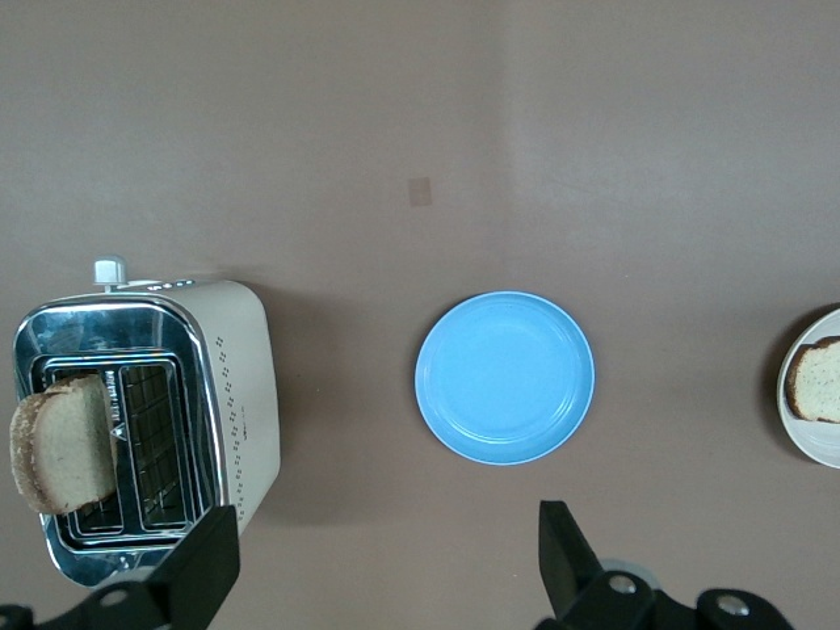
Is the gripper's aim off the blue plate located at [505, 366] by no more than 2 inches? no
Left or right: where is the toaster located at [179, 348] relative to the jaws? left
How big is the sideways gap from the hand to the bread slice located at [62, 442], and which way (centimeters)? left: 26.0 centimeters
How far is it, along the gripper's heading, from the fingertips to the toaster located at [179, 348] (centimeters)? 22.8 centimeters
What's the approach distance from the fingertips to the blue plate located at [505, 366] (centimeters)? 40.9 centimeters
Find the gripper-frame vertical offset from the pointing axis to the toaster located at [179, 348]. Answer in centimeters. up: 2.1 centimeters
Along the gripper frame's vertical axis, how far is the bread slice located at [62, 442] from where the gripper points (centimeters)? down: 4.8 centimeters
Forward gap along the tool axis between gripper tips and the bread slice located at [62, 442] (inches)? 8.2 inches
